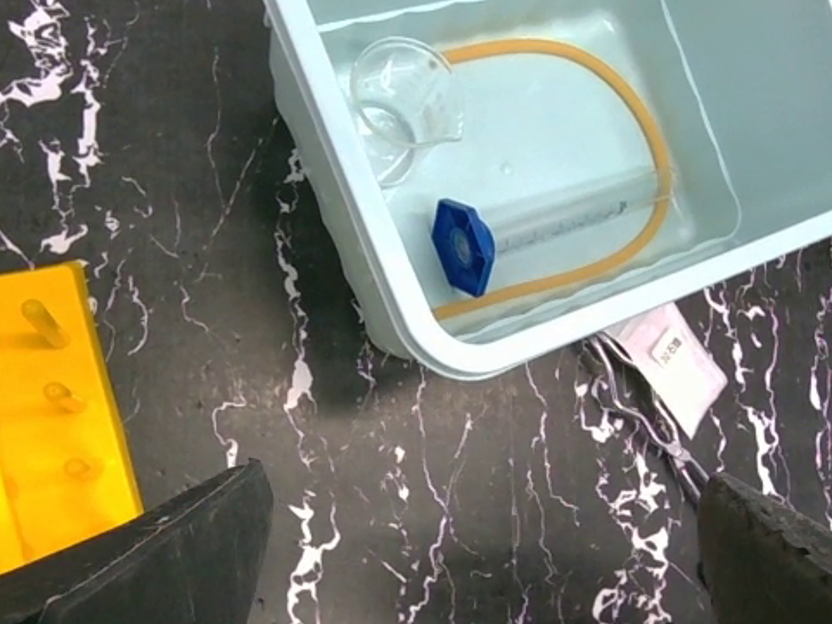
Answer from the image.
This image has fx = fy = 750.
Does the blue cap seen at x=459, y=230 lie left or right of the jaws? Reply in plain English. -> Left, judging by the image.
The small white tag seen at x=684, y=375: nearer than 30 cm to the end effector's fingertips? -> No.
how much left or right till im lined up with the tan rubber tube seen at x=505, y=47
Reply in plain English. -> For the tan rubber tube seen at x=505, y=47: 1.2 cm right.
